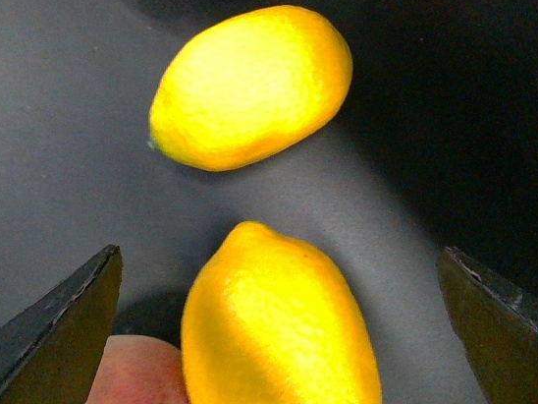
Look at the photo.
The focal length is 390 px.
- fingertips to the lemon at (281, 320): 2.6 centimetres
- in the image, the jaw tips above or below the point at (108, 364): above
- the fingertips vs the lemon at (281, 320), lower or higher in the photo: higher
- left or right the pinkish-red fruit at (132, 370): left
